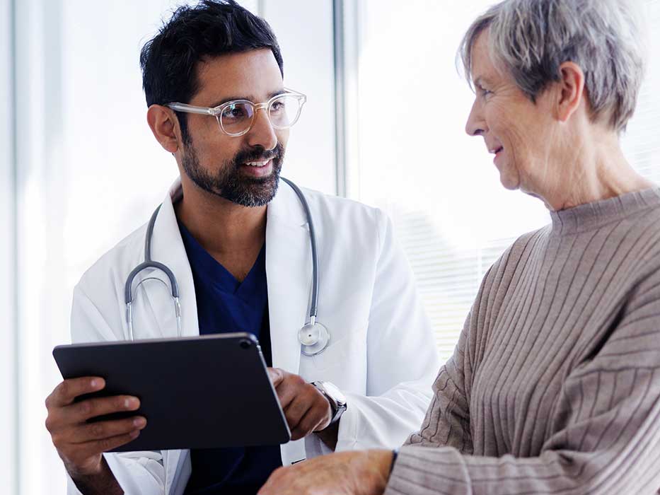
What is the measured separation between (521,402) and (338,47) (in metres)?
1.60

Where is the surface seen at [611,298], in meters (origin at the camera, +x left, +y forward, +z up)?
(-0.30, 0.97, -0.06)

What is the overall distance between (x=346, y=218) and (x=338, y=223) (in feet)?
0.08

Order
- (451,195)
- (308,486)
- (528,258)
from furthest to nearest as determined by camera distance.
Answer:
(451,195) → (528,258) → (308,486)

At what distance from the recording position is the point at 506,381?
1.09 m

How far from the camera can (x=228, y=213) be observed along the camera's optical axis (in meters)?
1.66

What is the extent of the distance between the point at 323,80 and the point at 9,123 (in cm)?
87

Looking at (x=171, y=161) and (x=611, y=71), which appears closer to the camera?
(x=611, y=71)

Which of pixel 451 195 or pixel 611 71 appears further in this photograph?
pixel 451 195

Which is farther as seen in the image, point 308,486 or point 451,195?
point 451,195

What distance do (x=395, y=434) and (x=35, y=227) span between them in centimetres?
134

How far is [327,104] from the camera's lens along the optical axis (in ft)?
7.92

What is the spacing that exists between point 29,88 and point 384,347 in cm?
132

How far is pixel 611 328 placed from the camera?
96cm

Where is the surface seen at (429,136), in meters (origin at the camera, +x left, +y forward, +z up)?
(-0.24, 2.14, 0.27)

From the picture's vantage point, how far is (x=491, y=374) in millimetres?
1130

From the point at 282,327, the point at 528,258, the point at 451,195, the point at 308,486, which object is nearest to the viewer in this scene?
the point at 308,486

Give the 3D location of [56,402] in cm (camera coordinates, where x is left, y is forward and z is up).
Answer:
(38, 119, -22)

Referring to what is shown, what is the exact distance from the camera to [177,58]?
165cm

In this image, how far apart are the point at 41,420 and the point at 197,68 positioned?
1173mm

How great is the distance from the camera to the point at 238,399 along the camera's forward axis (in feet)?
3.61

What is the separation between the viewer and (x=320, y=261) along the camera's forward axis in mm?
1607

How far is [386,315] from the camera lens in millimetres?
1585
